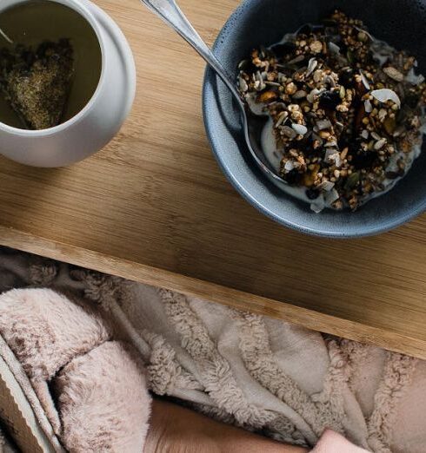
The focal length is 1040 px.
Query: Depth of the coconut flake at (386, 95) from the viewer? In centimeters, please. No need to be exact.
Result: Its depth is about 63 cm.
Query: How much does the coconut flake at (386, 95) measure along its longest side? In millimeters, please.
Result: Probably 18 mm.
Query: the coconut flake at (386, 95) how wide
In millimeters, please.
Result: Around 8 mm, I'd say.
